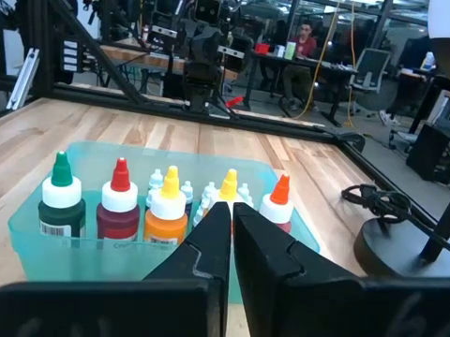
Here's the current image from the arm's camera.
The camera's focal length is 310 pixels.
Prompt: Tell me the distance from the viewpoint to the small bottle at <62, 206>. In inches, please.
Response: 8.5 in

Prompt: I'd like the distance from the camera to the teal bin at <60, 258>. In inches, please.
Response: 8.6 in

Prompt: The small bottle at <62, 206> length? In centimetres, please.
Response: 6.0 cm

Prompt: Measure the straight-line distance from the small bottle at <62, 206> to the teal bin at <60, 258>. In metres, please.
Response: 0.039 m

